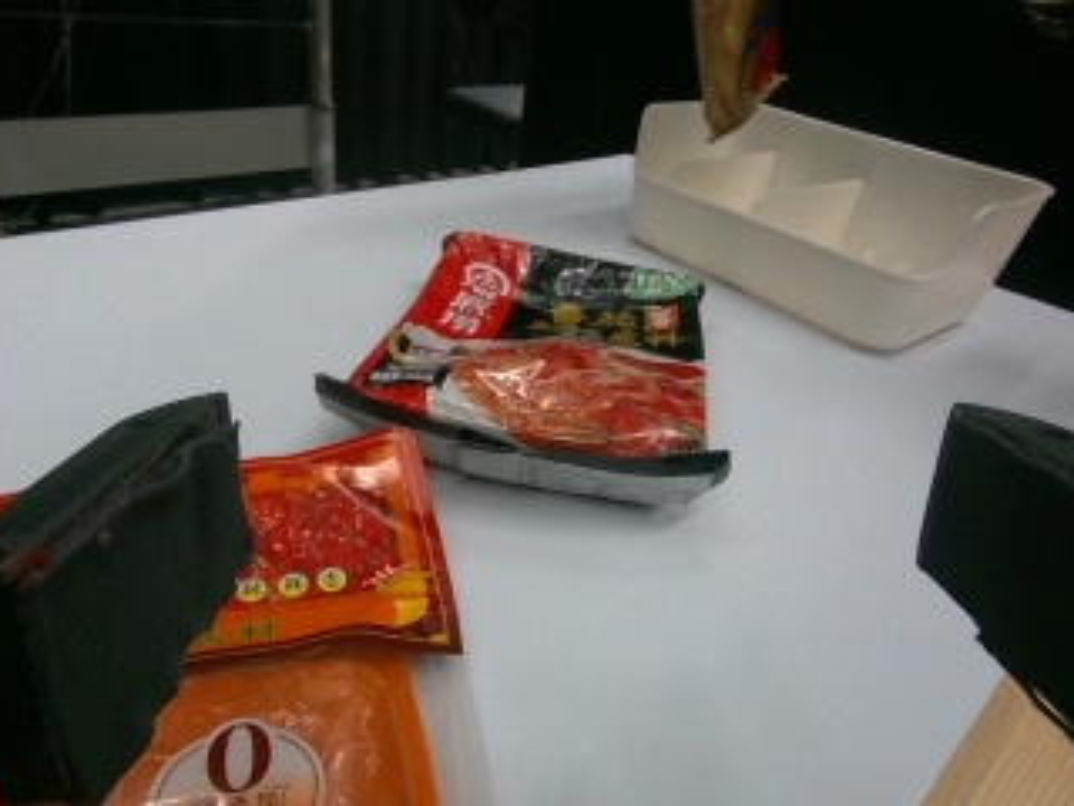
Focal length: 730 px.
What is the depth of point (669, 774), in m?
0.192
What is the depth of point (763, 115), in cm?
56.0
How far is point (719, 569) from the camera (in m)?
0.259
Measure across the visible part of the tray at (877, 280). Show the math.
Actual span ≈ 23.0 cm
Opposite edges: (636, 176), (995, 276)
Span in pixels = √((995 − 636)² + (276 − 176)²) = 373 px
